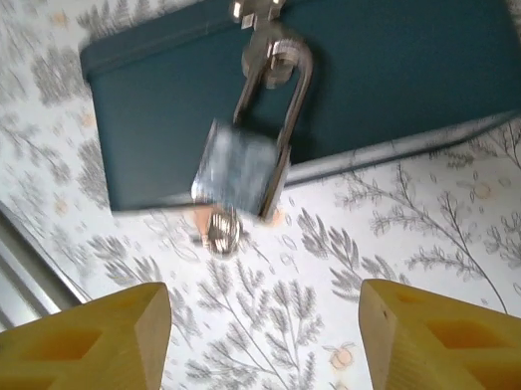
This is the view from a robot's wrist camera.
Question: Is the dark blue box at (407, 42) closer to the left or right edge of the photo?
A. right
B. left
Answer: A.

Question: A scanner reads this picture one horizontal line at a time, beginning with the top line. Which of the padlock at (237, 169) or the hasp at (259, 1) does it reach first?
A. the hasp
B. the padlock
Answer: A.

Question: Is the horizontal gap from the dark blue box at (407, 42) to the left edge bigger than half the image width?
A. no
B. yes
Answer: B.

